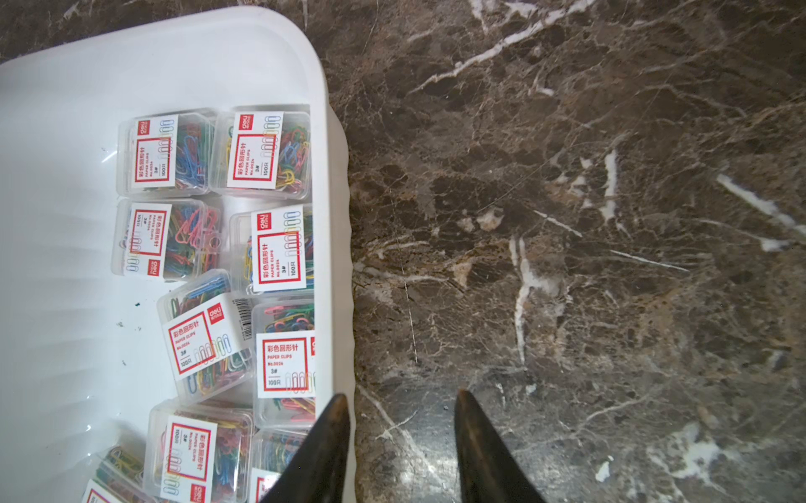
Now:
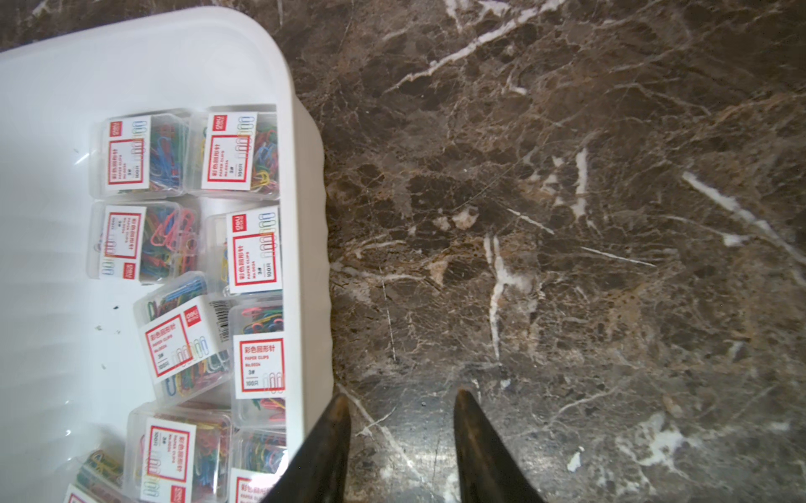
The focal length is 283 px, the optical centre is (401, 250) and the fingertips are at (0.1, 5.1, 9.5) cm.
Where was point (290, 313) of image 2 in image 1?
[321, 312]
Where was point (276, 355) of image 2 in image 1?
[299, 354]
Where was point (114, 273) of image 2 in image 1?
[138, 270]
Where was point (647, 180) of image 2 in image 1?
[679, 183]
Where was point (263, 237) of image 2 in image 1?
[288, 236]
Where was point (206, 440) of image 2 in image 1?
[226, 439]
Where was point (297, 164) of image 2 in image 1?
[329, 163]
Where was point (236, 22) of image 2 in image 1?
[273, 23]
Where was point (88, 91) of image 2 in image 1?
[118, 90]
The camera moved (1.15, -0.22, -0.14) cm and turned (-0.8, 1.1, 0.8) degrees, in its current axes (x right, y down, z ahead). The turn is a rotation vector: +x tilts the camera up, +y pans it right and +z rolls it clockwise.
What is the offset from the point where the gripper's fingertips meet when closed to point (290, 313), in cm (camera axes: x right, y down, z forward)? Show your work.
In image 1: (321, 312)
Lens distortion: small
Without the rotation = (321, 312) rotated by (0.8, -1.1, -0.8) degrees = (316, 309)
Disparity in x = 316 − 290 = 26 px
Pixels from centre = 316 − 401 = -85 px
Depth = (focal length × move right − pixels from centre × move ahead) / disparity = (283 × 1.15 − (-85) × (-0.14)) / 26 = (325.45 − 11.9) / 26 = 313.55 / 26 = 12.1 cm
Right of the camera ≈ -4.7 cm
Down from the camera ≈ 2.5 cm
From the fingertips = (right, down, depth) − fingertips = (-4.7, 2.5, 12.1) − (0.1, 5.1, 9.5) = (-4.8, -2.6, 2.6) cm
Between the fingers? no
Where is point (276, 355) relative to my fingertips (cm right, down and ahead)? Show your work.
In image 1: (299, 354)
Lens distortion: small
Without the rotation = (299, 354) rotated by (0.8, -1.1, -0.8) degrees = (295, 352)
Disparity in x = 295 − 276 = 19 px
Pixels from centre = 295 − 401 = -106 px
Depth = (focal length × move right − pixels from centre × move ahead) / disparity = (283 × 1.15 − (-106) × (-0.14)) / 19 = (325.45 − 14.84) / 19 = 310.61 / 19 = 16.3 cm
Right of the camera ≈ -7.2 cm
Down from the camera ≈ 5.7 cm
From the fingertips = (right, down, depth) − fingertips = (-7.2, 5.7, 16.3) − (0.1, 5.1, 9.5) = (-7.3, 0.6, 6.8) cm
Between the fingers? no
